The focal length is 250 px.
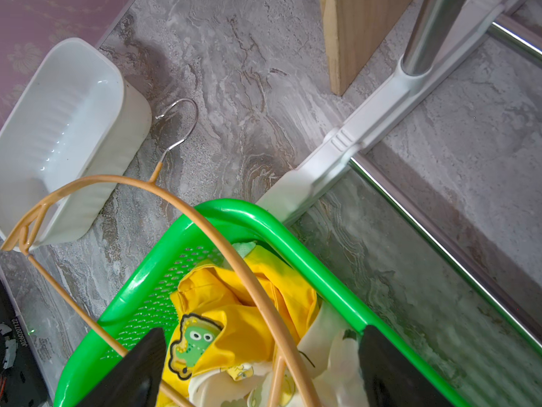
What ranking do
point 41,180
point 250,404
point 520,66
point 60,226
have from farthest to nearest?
point 41,180 → point 60,226 → point 520,66 → point 250,404

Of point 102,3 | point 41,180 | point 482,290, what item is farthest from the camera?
point 102,3

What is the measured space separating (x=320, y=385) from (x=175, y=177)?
10.54 inches

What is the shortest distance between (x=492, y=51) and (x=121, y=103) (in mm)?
387

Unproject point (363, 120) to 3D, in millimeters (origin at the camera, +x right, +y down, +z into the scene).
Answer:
(83, -70, 227)

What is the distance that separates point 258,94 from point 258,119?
30mm

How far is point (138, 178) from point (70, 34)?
307 millimetres

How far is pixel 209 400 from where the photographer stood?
7.44 inches

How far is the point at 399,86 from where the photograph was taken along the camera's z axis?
0.722ft

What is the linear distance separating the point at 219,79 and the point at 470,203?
1.003 ft

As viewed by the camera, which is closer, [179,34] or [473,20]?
[473,20]

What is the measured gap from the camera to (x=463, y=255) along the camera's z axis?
207 millimetres

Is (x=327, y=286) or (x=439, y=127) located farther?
(x=439, y=127)

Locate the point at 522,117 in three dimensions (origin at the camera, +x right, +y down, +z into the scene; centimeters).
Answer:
(22.9, -7.3, 23.7)

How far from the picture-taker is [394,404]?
7.8 cm

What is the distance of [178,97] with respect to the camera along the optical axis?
335 millimetres

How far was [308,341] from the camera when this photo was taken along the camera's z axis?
199 mm

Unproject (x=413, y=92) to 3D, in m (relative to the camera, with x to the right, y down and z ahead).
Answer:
(0.125, -0.092, 0.224)

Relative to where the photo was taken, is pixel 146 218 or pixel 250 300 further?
pixel 146 218

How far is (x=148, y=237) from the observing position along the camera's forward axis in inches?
12.67

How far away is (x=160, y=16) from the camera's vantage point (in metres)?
0.362

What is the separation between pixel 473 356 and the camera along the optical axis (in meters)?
0.226

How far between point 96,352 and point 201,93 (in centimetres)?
28.9
